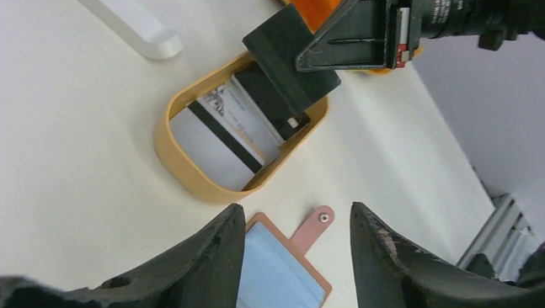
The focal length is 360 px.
For this image, determine the depth of the point at (446,172). (in millimetres) Roughly is fine.
=> The point at (446,172) sits 553 mm from the camera.
Which has the larger depth value, the point at (382,234) or the point at (25,74)?
=> Of the point at (382,234) and the point at (25,74), the more remote from the camera is the point at (25,74).
hey which is further back, the point at (463,98) or the point at (151,220)
=> Between the point at (151,220) and the point at (463,98), the one that lies farther from the camera is the point at (463,98).
The point at (451,3) is how far from the camera, in millimetres? Roughly is fine.
=> The distance between the lens and the point at (451,3) is 297 mm.
Report the depth value at the point at (266,243). (in millimetres) Roughly is fine.
=> Relative to the camera, the point at (266,243) sits at a depth of 326 mm.
